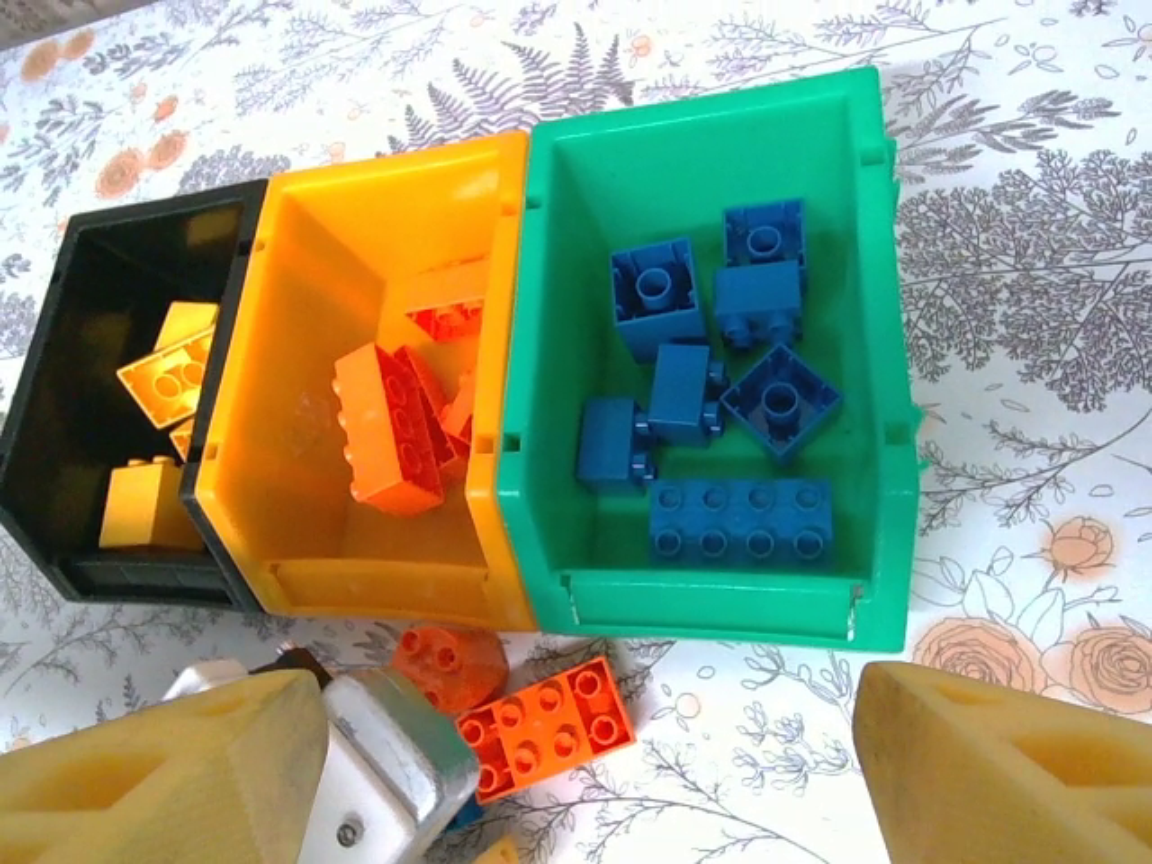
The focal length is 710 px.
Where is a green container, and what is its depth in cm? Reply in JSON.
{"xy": [641, 175], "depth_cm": 26.5}
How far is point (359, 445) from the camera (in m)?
0.266
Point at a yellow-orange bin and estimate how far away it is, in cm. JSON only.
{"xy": [353, 234], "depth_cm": 31.5}
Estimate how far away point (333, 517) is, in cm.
31.4
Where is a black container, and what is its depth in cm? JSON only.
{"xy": [134, 260], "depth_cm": 35.3}
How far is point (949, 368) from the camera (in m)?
0.263
